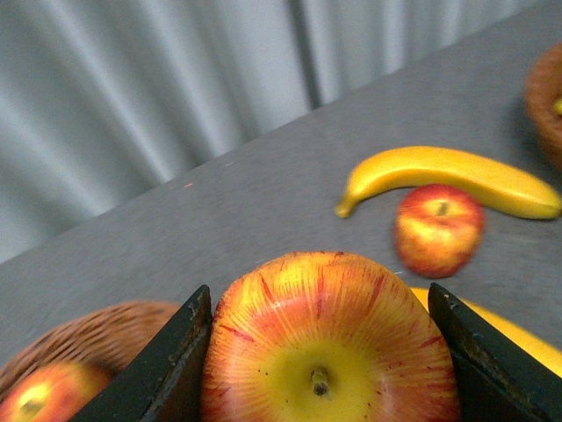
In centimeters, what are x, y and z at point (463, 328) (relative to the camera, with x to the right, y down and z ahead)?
(4.3, 2.6, 8.1)

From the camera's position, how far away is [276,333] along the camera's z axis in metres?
0.078

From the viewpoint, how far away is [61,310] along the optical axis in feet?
1.230

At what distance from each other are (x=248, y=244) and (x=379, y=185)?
0.496 feet

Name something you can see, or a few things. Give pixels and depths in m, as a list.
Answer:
- apple (325,347): 0.078 m

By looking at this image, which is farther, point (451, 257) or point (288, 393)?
point (451, 257)

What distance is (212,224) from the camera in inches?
16.11

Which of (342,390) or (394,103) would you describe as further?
(394,103)

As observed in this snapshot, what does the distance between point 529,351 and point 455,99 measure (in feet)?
1.133

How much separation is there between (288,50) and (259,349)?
1.476 feet

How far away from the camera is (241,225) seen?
39.7 cm

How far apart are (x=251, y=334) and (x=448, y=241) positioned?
0.726 ft

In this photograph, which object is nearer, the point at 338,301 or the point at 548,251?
the point at 338,301

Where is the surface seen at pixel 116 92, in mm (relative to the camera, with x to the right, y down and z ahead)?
(-187, -141, 396)

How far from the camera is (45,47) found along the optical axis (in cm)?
36.6

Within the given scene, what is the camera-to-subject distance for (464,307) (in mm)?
87

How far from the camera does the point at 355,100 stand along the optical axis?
51.6 cm

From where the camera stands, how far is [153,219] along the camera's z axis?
17.45 inches
